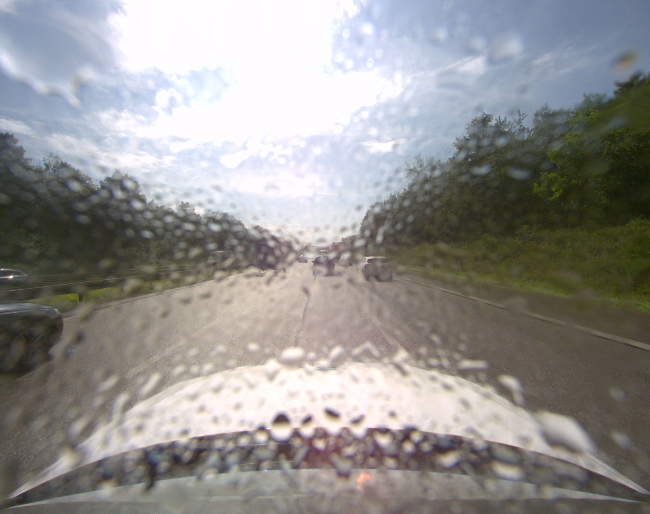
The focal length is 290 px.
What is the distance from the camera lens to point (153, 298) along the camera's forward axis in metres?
10.5

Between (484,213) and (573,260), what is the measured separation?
16459mm

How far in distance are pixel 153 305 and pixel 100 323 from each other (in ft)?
7.90

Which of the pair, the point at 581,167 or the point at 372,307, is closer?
the point at 372,307

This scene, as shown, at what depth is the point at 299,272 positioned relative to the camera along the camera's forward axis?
25.5 m

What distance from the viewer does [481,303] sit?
28.6 feet

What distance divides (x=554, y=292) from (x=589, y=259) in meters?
3.35

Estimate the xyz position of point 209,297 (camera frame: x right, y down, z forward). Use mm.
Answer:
(-4336, 1489, 10612)

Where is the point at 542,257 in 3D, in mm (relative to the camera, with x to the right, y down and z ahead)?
(12102, 0, 16382)

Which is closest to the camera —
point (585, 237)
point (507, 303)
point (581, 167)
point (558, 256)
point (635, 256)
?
point (507, 303)

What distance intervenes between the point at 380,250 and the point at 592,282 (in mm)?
57729

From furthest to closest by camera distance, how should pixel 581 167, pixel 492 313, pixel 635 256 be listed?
pixel 581 167 > pixel 635 256 > pixel 492 313

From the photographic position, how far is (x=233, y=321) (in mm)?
6650

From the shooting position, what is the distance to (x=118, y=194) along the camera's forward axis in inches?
1723

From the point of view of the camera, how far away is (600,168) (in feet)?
51.7

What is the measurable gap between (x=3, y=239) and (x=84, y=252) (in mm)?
10213

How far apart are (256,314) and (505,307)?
6724 mm

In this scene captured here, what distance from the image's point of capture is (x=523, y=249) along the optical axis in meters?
18.4

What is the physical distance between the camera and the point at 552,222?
72.8ft

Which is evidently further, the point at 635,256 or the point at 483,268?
the point at 483,268

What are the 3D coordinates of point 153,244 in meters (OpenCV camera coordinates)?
(-37.56, -2.67, 61.61)

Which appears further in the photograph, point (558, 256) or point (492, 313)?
point (558, 256)

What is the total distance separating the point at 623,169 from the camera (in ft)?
49.7
